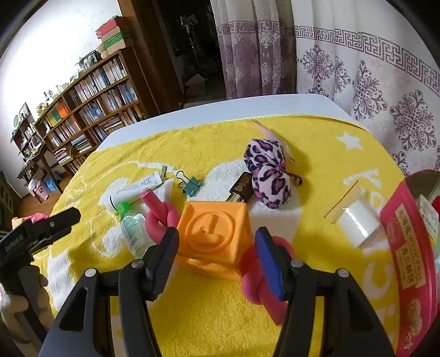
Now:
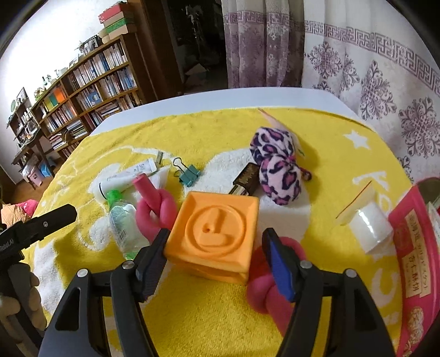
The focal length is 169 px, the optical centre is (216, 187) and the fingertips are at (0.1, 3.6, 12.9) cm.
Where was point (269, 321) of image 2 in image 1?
[264, 312]
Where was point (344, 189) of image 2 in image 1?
[335, 189]
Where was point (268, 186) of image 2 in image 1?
[260, 192]
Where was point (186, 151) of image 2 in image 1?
[188, 164]
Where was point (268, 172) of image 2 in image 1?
[259, 180]
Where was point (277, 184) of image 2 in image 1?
[267, 190]
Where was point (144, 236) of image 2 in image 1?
[153, 241]
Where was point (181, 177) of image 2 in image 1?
[184, 188]
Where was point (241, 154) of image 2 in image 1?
[237, 165]
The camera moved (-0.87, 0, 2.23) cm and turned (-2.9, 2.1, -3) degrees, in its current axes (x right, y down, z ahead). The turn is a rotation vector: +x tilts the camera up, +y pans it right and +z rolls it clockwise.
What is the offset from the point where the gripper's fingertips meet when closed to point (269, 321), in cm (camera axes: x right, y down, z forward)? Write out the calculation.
Same point in image 1: (264, 312)
Lens distortion: too large to triangulate
Depth by eye ≈ 9.5 cm
Right of the camera ≈ 4.1 cm
Down from the camera ≈ 10.3 cm
From the fingertips = (right, down, depth) − fingertips = (4.1, 10.3, 9.5) − (0.1, 3.6, 12.9) = (4.0, 6.7, -3.4) cm
Would the fingertips close on that exact spot? no
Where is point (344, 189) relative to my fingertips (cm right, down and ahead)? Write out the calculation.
Same point in image 1: (335, 189)
Lens distortion: too large to triangulate
Depth by eye ≈ 15.8 cm
Right of the camera ≈ 15.2 cm
Down from the camera ≈ 0.2 cm
From the fingertips = (right, down, depth) − fingertips = (15.2, 0.2, 15.8) − (0.1, 3.6, 12.9) = (15.1, -3.4, 2.9) cm
Would the fingertips close on that exact spot? no
